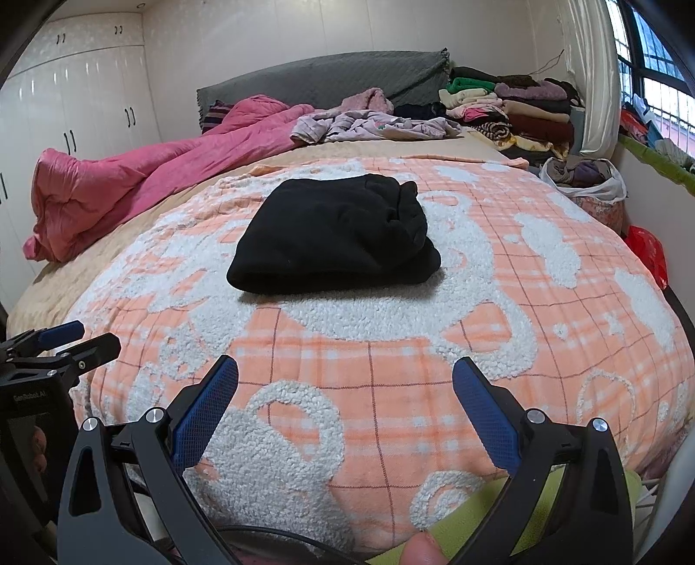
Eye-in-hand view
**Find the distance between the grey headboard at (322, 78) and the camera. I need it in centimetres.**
Roughly 160.2 centimeters.

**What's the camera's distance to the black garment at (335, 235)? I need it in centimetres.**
It's 24.6 centimeters away.

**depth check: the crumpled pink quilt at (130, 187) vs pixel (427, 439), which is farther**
It's the crumpled pink quilt at (130, 187).

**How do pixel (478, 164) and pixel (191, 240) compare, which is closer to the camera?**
Pixel (191, 240) is nearer.

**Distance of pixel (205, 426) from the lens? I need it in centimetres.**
Depth: 7.4 centimeters.

